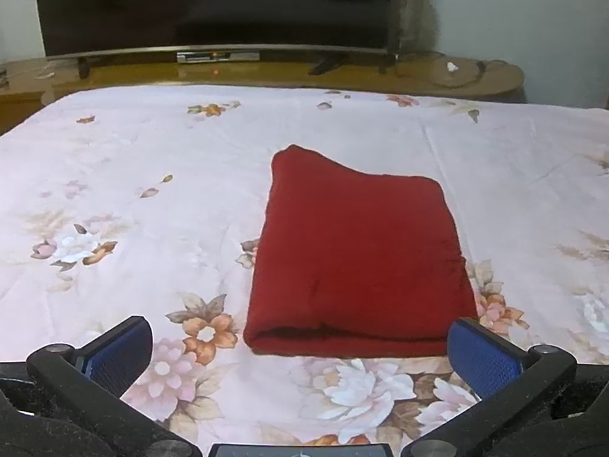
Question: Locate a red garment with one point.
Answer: (355, 261)

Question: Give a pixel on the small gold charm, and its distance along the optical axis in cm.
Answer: The camera can't see the small gold charm from here.

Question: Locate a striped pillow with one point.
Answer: I can't answer that: there isn't a striped pillow in the photo.

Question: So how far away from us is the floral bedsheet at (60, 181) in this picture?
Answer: 63 centimetres

